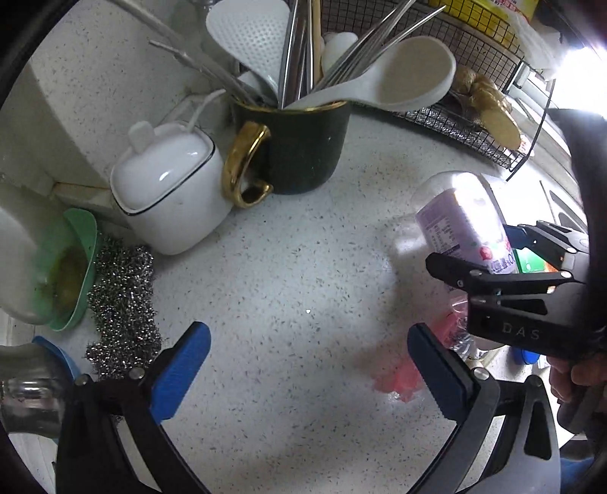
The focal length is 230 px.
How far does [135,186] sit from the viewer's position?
9.6cm

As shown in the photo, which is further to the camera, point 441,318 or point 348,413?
point 441,318

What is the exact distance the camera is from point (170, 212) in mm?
113

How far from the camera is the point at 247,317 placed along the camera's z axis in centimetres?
14.6

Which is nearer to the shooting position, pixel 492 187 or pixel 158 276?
pixel 158 276

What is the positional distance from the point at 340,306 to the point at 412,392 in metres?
0.083

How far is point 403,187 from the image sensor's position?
19.8cm

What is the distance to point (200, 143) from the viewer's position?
0.114m

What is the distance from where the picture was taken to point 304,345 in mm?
142

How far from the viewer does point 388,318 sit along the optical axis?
153 millimetres

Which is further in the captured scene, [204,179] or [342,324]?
[342,324]

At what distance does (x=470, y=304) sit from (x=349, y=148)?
0.590 feet

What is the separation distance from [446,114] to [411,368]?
0.869 feet

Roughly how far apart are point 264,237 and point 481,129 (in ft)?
0.936

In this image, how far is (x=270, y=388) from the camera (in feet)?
0.424

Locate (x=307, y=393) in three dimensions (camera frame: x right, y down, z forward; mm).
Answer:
(0, 86, 129)

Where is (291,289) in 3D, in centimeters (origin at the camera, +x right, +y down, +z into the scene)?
(-1.0, 2.2, 15.6)

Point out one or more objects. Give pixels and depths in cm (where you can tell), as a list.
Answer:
- pink wrapper [401, 376]: 13.7 cm
- speckled counter [288, 274]: 16.0 cm
- green dish [81, 266]
